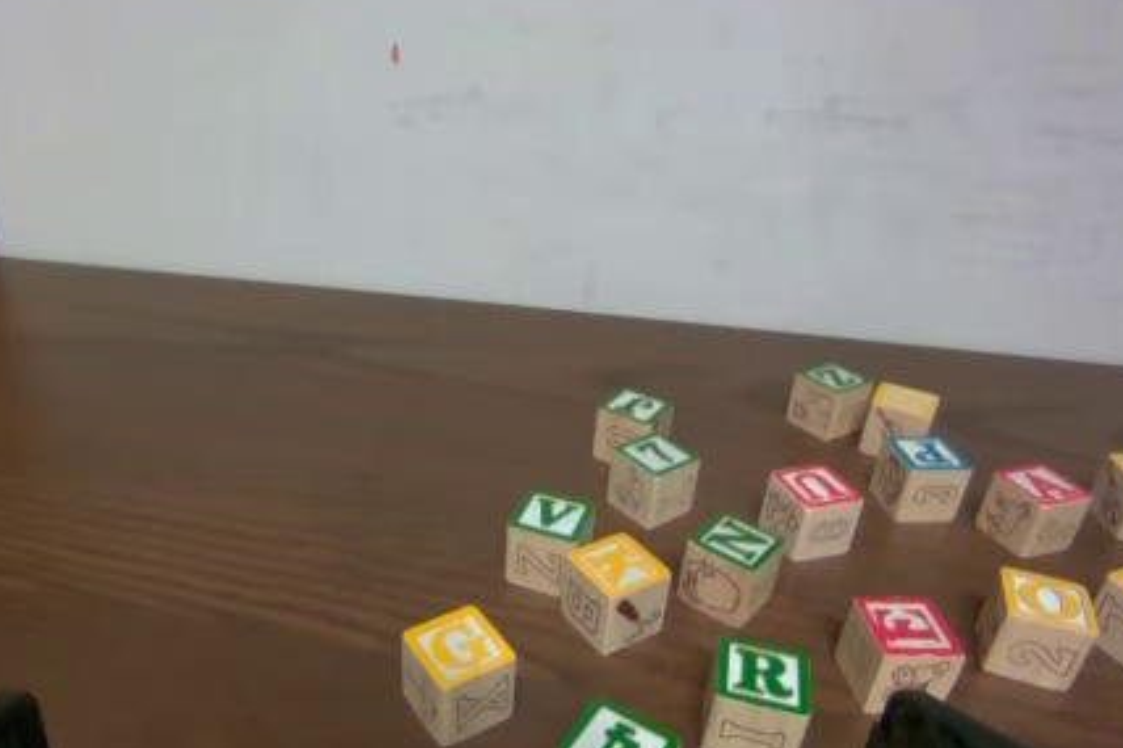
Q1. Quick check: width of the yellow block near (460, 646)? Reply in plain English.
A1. Measured across, the yellow block near (460, 646) comes to 2.9 centimeters.

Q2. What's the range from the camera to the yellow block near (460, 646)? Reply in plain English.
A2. The yellow block near (460, 646) is at a depth of 29.2 centimeters.

